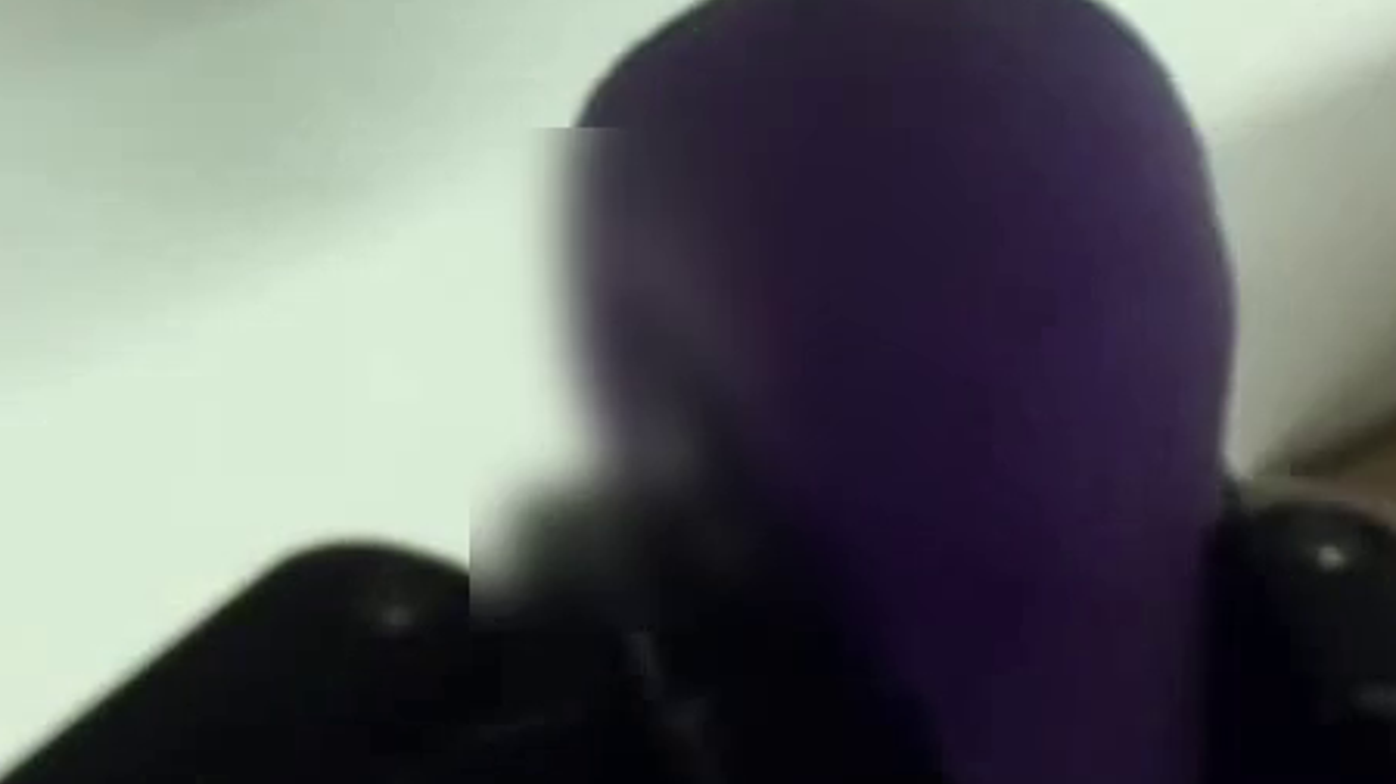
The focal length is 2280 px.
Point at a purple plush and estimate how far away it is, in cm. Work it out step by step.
Location: (893, 210)
Endpoints: (614, 457), (1220, 457)
Span in pixels = 1220 − 614 = 606 px
Real span ≈ 3.4 cm
Depth = focal length × real span ÷ span in pixels = 2280 × 3.4 ÷ 606 = 12.8 cm
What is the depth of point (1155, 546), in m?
0.126
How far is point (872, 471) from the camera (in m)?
0.123
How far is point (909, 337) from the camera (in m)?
0.124
